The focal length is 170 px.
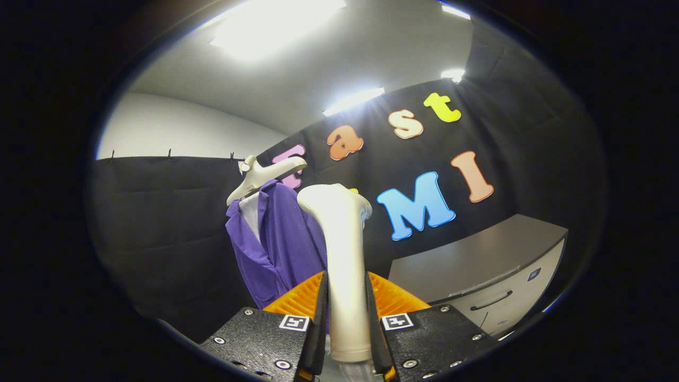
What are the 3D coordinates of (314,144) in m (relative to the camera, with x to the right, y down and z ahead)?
(-0.200, -0.411, 1.100)

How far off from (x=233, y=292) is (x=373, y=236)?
0.952 metres

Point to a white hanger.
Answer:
(262, 177)

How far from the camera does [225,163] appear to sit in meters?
1.191

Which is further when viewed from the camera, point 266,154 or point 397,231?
point 266,154

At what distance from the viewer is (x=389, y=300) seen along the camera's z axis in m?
0.091

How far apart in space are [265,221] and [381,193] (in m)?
0.629

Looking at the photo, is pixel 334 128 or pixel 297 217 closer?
pixel 297 217

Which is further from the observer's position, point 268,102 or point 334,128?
point 268,102

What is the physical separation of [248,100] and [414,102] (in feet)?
7.800

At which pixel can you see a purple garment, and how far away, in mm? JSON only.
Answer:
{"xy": [281, 244], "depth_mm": 389}

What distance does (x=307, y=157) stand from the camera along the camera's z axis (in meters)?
1.103

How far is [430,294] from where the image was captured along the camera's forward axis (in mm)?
295

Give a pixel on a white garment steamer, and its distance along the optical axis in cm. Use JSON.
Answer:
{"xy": [342, 249], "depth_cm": 13.9}

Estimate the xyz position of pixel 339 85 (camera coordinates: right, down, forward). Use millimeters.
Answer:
(-79, -2016, 2177)

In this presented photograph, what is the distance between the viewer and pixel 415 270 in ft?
1.485

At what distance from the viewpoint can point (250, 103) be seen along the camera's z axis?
2.003m

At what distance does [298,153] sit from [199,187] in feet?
2.536

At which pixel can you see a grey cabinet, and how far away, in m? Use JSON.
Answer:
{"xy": [477, 265], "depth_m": 0.305}

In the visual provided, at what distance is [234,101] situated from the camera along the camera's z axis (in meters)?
1.795

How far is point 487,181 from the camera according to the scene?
0.640 metres
